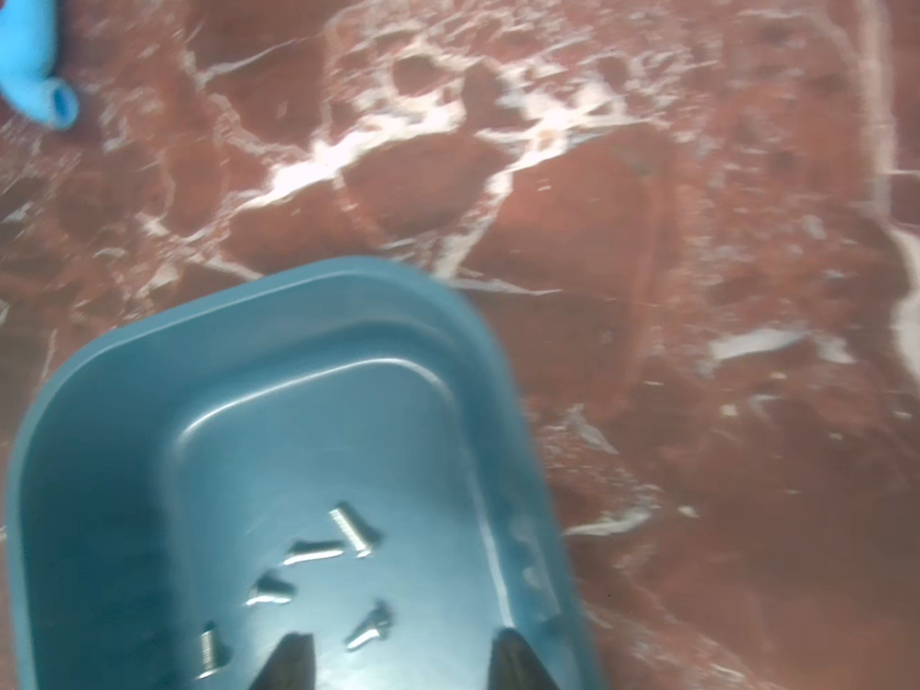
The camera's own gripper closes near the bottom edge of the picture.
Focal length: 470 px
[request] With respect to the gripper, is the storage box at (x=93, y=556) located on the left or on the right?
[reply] Horizontally, the storage box at (x=93, y=556) is offset from the gripper to the left.
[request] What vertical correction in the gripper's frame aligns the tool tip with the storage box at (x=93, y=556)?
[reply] In the tool frame, the vertical correction needed to align with the storage box at (x=93, y=556) is 0.033 metres down.
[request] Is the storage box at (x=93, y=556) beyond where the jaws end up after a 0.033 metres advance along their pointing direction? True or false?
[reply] true
